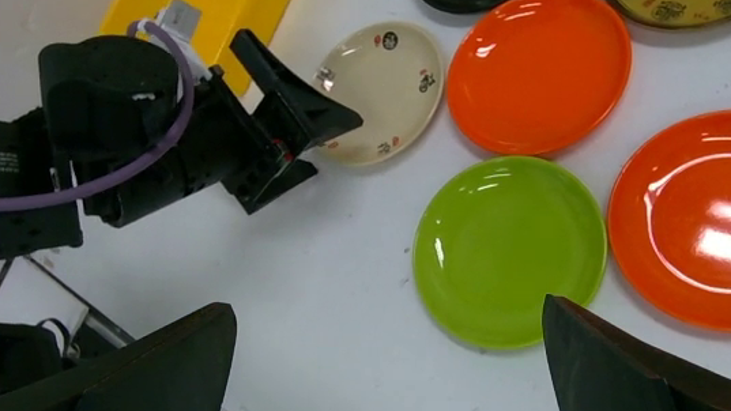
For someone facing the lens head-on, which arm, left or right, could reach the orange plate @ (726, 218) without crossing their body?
left
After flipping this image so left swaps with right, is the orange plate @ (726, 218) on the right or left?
left
